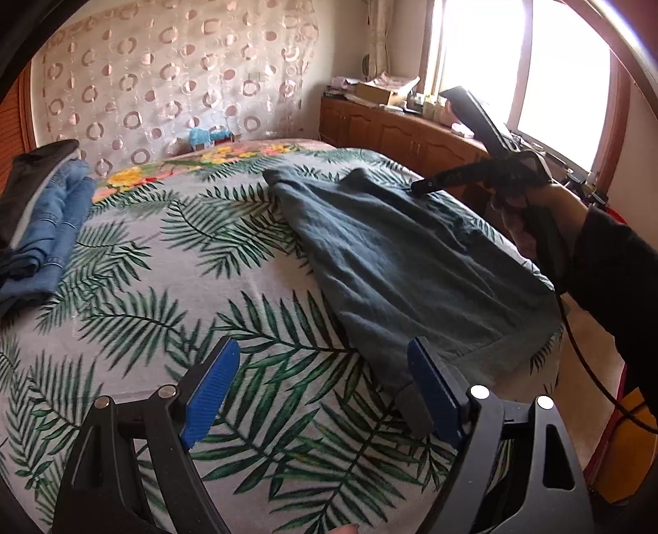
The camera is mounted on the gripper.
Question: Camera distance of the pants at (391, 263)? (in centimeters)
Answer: 21.4 centimeters

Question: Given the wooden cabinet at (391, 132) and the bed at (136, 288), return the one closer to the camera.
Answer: the bed

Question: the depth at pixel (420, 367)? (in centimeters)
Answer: 9.5 centimeters

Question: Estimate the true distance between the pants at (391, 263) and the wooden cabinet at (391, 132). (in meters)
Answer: 1.540 meters

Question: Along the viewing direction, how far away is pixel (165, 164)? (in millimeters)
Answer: 1017 millimeters

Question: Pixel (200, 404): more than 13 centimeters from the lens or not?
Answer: no

